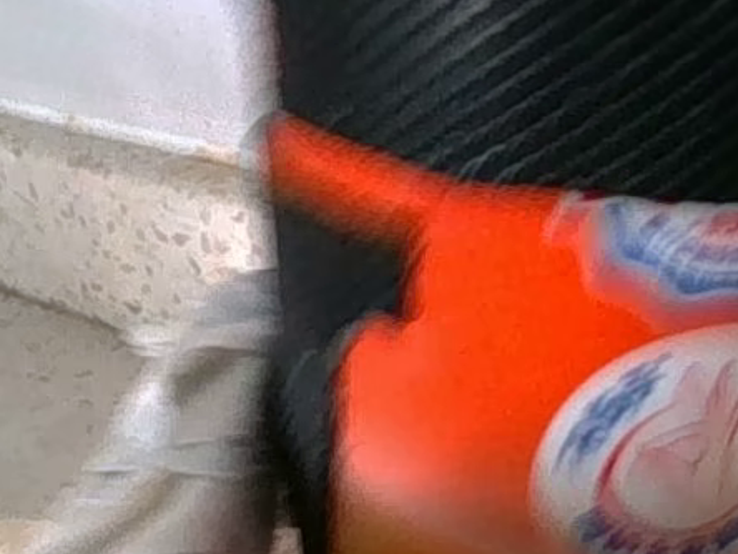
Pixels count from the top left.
> So is the spot at (165, 260) further from the camera than 42 cm, would you say?
Nope.
> So is the spot at (4, 198) further from the camera than 10 cm, would you say?
Yep.
> So is the spot at (216, 118) further from the camera than 10 cm, would you say?
Yep.
> So is the spot at (102, 416) further from the camera than 10 cm, would you say?
Yep.
> So is the spot at (112, 7) further from the camera than 36 cm, would you say?
Nope.
> So is the spot at (220, 122) further from the camera than 40 cm, would you say?
Nope.
> What is the distance between the camera and the spot at (180, 208), in centimeters? Round it.
Approximately 23 cm.
